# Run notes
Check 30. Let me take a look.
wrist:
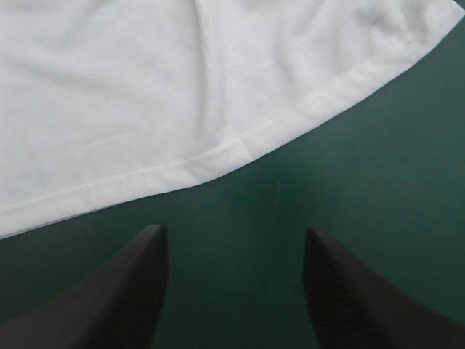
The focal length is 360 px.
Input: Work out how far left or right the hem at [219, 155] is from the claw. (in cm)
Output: Left by 1.1 cm
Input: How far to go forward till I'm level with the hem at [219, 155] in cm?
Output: 13.4 cm
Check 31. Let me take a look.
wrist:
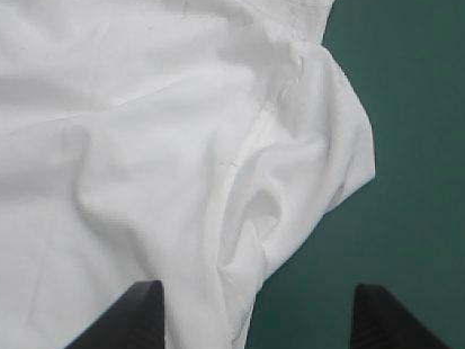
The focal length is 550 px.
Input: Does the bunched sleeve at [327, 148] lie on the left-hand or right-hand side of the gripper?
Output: Right
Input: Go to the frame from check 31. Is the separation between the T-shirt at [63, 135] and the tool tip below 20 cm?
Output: No
